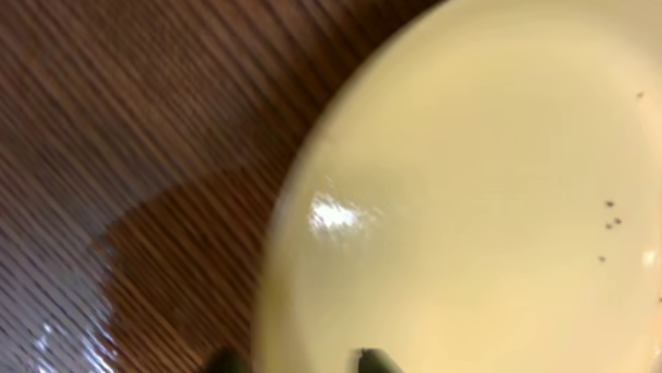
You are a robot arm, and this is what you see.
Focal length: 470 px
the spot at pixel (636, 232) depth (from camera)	17.6 centimeters
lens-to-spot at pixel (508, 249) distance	16.8 centimeters
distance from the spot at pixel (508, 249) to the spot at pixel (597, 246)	3.5 centimeters
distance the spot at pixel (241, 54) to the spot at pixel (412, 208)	7.5 centimeters
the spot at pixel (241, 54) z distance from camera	14.9 centimeters
